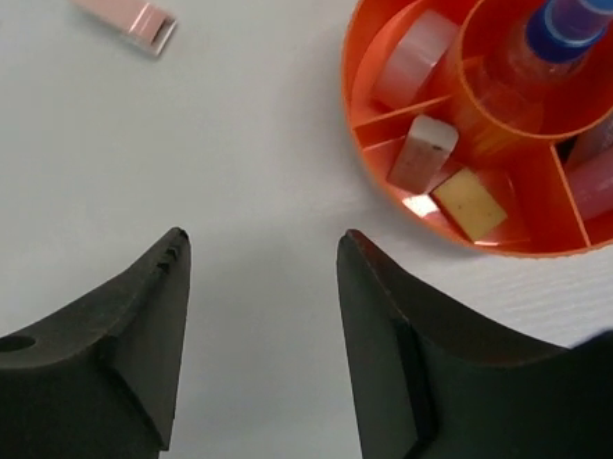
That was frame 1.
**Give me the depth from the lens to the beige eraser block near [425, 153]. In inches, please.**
9.4

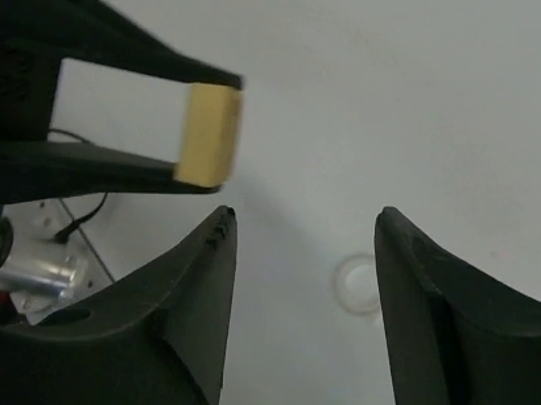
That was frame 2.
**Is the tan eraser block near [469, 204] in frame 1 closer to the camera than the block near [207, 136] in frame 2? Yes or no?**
No

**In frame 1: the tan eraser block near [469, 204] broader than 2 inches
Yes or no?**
No

